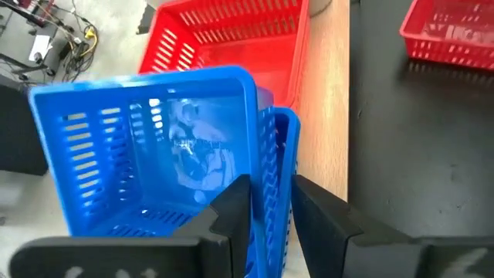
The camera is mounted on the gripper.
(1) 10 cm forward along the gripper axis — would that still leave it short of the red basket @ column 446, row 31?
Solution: Yes
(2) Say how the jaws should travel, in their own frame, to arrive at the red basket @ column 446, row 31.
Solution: The gripper should go 0.236 m to the right, 0.079 m up and 0.243 m forward.
